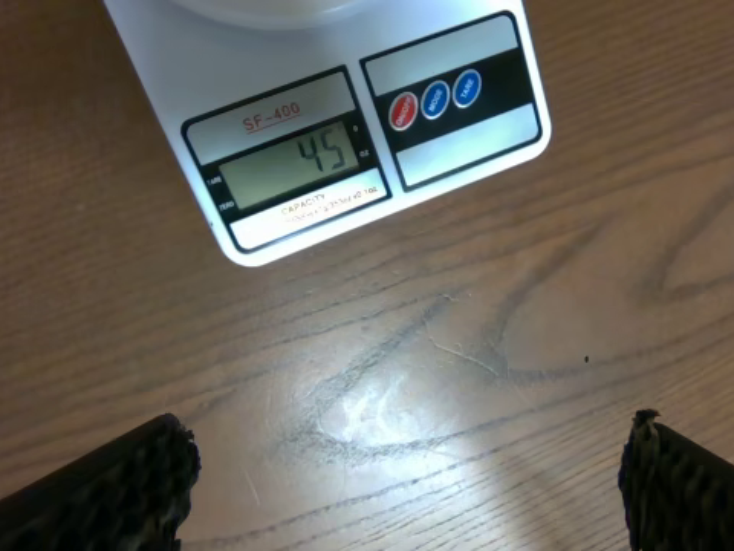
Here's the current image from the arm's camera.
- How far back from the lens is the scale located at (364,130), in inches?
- 7.9 inches.
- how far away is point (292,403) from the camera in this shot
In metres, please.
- 0.234 metres.
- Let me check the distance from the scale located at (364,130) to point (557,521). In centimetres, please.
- 22.7 centimetres.
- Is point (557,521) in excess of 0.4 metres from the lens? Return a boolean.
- False
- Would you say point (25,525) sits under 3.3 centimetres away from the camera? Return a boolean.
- False
